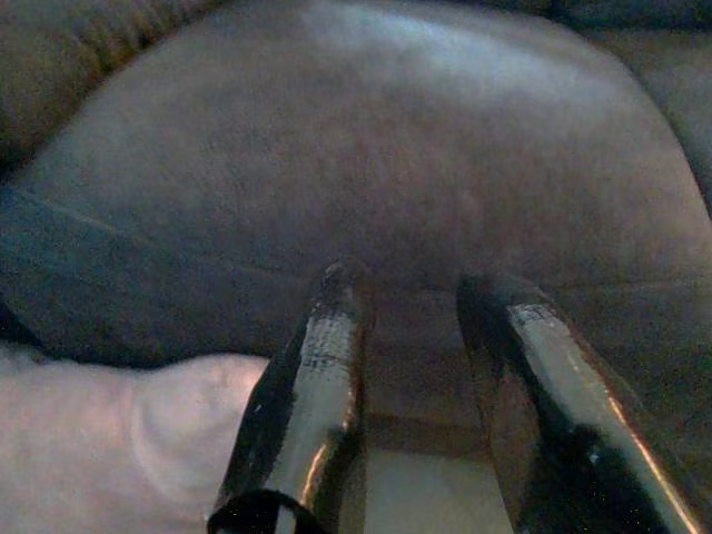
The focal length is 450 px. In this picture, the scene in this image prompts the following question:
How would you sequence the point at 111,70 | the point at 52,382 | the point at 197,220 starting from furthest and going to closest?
the point at 111,70 > the point at 52,382 > the point at 197,220

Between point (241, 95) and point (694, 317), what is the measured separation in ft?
1.120

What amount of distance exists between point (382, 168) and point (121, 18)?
0.251 meters

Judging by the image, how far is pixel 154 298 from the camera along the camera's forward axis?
0.294 m

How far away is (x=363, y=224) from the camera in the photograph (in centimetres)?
28.0

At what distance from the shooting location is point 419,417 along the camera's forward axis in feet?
1.185

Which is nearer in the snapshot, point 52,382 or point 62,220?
point 62,220

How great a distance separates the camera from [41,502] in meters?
0.279

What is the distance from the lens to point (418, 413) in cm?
35.4

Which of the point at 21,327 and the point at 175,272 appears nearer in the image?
the point at 175,272

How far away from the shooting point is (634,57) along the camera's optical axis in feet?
1.592

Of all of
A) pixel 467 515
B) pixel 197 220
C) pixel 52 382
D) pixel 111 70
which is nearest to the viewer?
pixel 197 220

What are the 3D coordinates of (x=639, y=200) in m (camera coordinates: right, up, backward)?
(0.191, 0.041, -0.301)

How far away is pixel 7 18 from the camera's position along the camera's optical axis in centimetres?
26.5

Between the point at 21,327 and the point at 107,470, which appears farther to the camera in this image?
the point at 21,327

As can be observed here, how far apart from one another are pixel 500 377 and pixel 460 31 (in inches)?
17.11

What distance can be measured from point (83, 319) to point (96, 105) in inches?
5.92

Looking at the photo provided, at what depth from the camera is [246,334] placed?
0.306m

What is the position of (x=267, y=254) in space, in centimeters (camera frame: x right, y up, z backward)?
(-5.6, 0.4, -28.1)

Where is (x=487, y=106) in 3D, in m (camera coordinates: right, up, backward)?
(0.096, 0.113, -0.325)

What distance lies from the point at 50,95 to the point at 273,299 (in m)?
0.195

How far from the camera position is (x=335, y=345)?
2.50 inches
